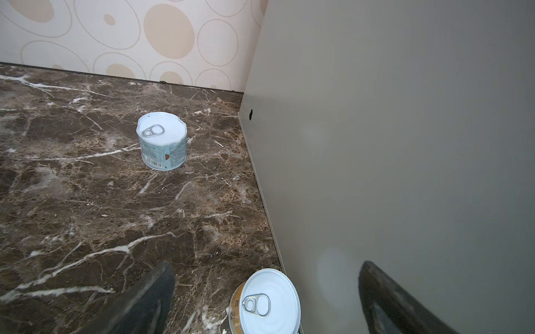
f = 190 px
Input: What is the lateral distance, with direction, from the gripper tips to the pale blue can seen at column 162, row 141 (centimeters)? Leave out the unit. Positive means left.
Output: 15.9
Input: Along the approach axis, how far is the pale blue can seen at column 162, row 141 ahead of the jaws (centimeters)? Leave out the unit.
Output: 22.2
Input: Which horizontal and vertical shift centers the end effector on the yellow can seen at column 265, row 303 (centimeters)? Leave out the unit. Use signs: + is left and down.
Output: (-0.2, 14.2)
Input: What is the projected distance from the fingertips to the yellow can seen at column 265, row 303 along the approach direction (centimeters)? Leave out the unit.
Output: 6.6
